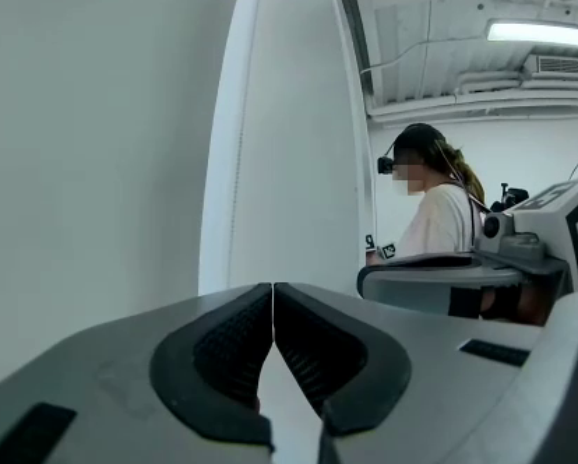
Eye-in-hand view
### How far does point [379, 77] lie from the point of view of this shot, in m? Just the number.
1.483

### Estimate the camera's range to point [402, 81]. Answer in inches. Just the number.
66.9

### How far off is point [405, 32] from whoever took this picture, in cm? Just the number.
109.2

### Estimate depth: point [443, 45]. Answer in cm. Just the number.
113.7

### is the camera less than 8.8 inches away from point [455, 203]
No

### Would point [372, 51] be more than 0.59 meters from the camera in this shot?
Yes

